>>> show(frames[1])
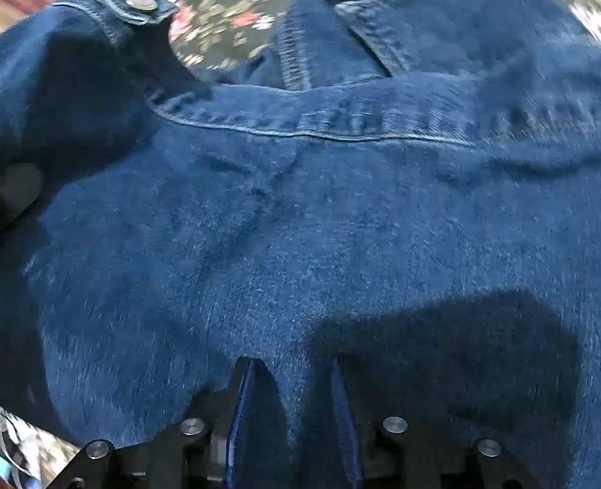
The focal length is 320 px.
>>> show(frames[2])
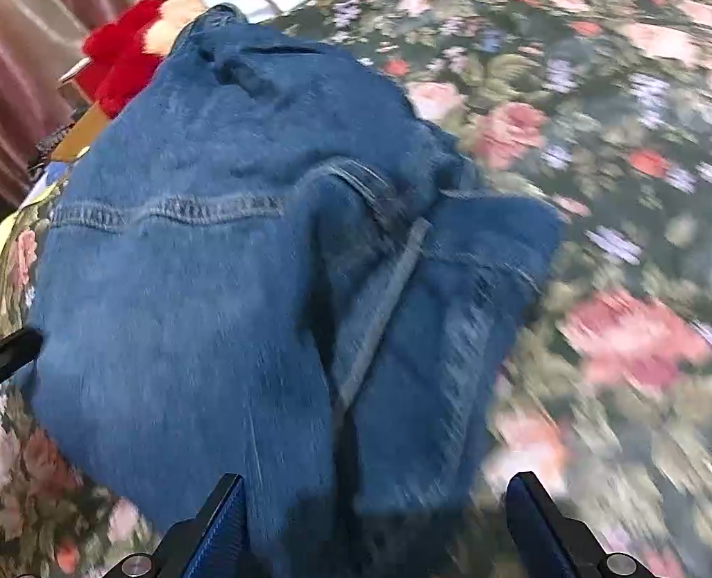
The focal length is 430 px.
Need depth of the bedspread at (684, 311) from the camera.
around 14 cm
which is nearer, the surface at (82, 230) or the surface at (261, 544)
the surface at (261, 544)
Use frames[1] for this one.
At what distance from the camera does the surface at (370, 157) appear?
around 12 cm
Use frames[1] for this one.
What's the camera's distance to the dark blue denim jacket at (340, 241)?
around 11 cm
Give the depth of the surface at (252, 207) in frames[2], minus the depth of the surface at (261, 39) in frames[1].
-3 cm
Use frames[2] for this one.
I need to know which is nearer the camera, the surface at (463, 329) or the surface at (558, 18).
the surface at (463, 329)
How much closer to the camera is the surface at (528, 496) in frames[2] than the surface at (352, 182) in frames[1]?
3 cm
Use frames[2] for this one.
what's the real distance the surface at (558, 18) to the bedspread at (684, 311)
around 24 cm
